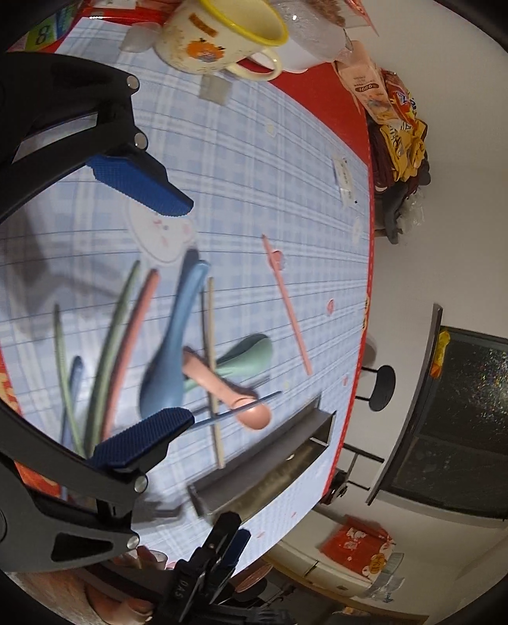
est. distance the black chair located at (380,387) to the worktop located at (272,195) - 44.4 inches
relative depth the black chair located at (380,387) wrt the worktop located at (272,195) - 31.9 inches
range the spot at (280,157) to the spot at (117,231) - 8.0 inches
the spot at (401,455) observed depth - 49.5 inches
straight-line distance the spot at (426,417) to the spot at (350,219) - 55.7 inches
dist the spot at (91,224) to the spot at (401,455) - 76.2 inches
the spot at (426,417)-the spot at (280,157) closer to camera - The spot at (280,157)
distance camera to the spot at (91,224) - 4.9 inches
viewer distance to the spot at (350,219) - 15.6 inches
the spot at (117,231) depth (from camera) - 5.5 inches
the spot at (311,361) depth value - 14.4 inches
